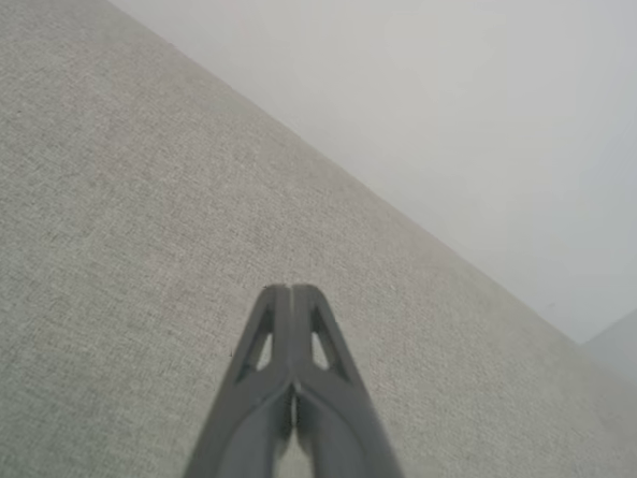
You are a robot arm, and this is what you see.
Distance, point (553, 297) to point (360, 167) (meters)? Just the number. 0.376
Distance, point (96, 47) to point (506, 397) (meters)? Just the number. 0.367
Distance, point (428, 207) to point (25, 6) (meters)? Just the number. 0.549
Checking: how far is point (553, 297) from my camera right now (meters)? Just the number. 0.825
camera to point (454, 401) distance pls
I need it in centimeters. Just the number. 32.1
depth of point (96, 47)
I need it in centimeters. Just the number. 35.0
